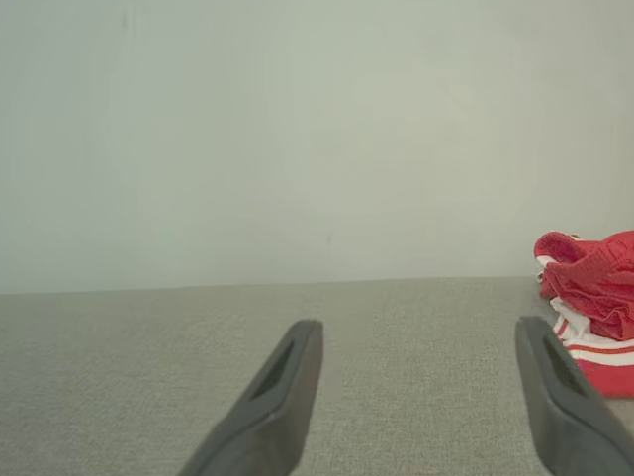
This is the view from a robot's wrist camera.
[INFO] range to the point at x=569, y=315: 31.9 centimeters.
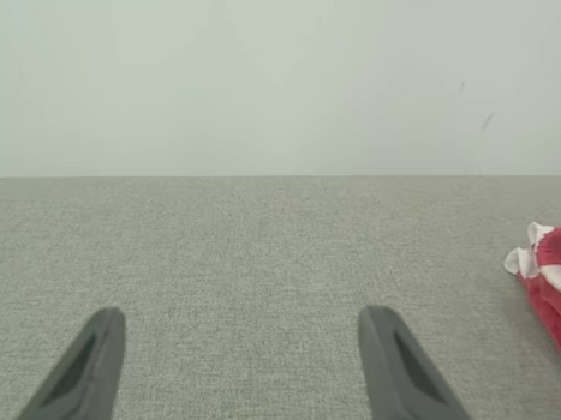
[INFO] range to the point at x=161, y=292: 29.4 centimeters.
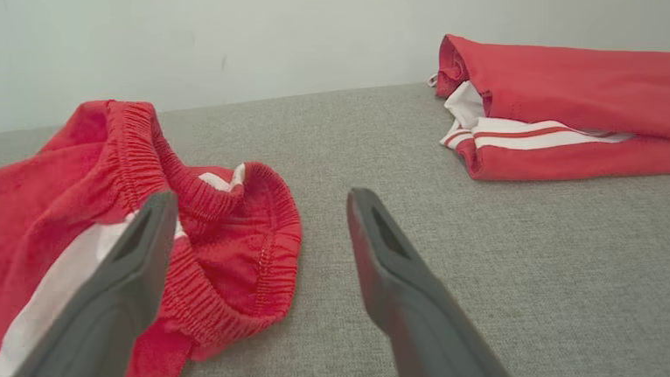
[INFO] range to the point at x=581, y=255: 22.2 centimeters.
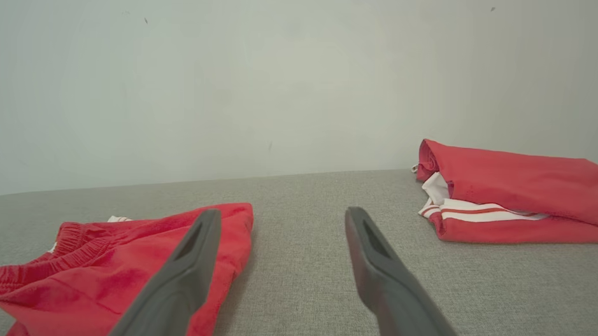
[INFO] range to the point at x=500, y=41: 54.8 centimeters.
